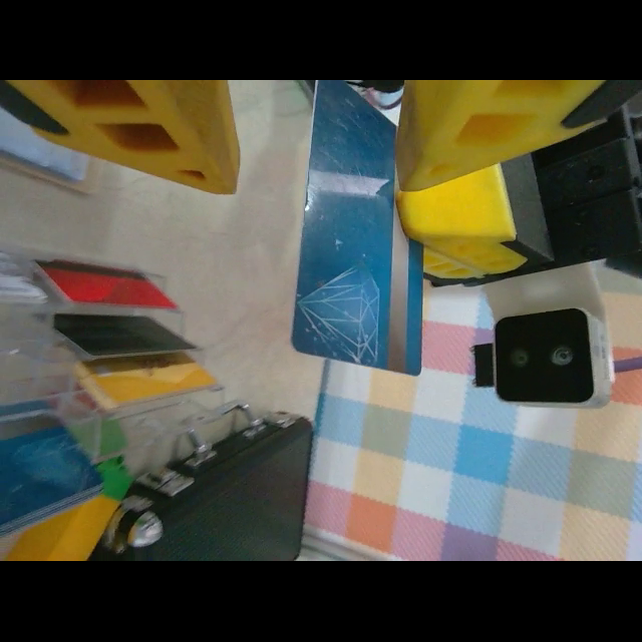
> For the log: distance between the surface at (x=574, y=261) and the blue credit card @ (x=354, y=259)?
about 10.8 cm
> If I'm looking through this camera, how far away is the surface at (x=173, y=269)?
about 35.1 cm
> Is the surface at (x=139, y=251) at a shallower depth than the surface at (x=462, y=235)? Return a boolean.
false
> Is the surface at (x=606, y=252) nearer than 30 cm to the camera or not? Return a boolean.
true
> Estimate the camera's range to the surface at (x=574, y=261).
about 16.3 cm
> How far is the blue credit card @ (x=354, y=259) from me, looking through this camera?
about 11.3 cm
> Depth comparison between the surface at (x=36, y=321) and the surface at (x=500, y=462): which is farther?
the surface at (x=500, y=462)
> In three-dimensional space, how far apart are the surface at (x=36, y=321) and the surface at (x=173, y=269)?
about 15.4 cm
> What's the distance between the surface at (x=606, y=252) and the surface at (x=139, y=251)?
about 30.7 cm
